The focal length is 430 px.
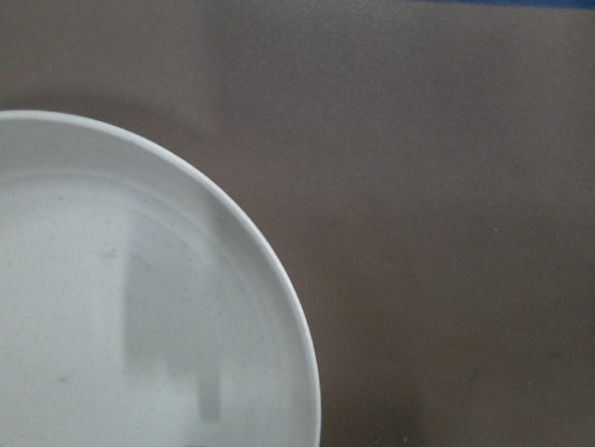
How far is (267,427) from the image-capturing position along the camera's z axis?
0.16m

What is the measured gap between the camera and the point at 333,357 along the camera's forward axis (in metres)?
0.17

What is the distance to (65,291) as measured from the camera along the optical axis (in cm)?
17.1

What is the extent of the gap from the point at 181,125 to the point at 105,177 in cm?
3.5

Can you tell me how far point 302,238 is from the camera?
0.559 feet

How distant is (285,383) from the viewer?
6.27 inches

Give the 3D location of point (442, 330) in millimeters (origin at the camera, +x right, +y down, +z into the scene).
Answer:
(57, 43, 171)

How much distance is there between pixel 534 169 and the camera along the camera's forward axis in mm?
166

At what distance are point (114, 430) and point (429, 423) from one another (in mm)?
127

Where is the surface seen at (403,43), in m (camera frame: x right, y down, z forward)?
(0.040, -0.069, 0.165)

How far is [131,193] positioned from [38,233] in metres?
0.04

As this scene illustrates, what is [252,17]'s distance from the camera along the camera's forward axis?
16.7cm

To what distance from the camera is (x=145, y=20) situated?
0.17 meters

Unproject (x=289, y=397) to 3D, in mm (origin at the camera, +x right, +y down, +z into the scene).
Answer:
(-3, 65, 159)

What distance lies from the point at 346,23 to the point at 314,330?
0.12 metres

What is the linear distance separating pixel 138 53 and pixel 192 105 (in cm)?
3.0

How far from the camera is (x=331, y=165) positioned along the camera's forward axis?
169 mm
